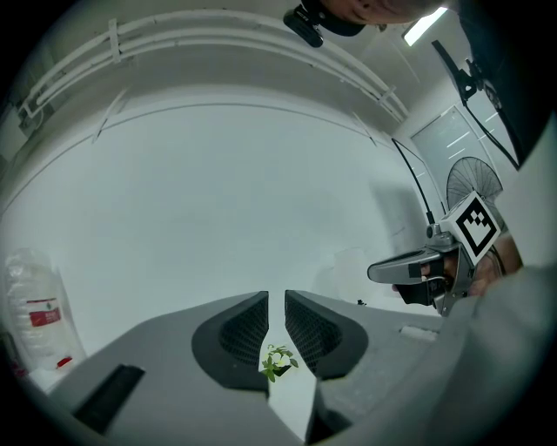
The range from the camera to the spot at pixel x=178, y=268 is 37.4 cm.
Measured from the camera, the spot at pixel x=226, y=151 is 54.0 cm away.
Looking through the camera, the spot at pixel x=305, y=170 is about 63.5 cm away.
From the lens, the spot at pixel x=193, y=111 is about 54.5 cm away.
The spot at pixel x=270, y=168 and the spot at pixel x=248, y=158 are 11.2 cm apart.
